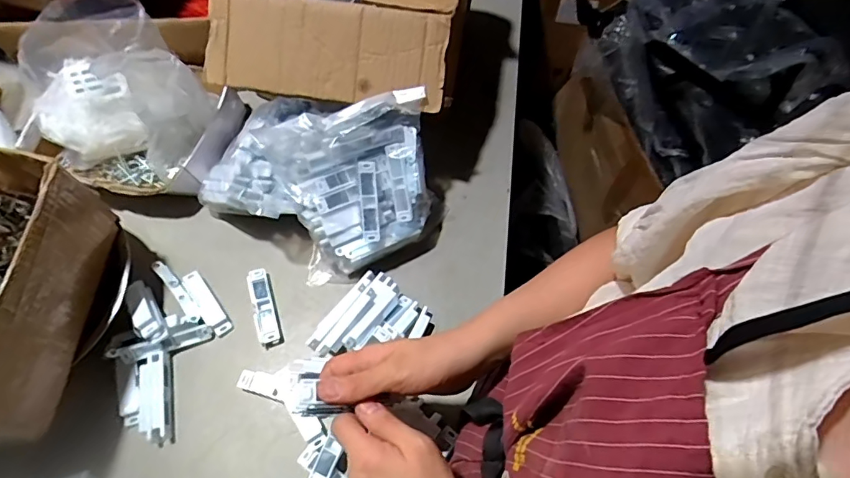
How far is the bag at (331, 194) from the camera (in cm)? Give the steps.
Endpoints: (199, 196), (429, 196)
Real size ≈ 28.6 cm
Size in pixels = 429 - 199 = 230 px
Focal length ≈ 490 px
Depth = focal length · real size / size in pixels = 490 · 28.6 / 230 = 60.9 cm
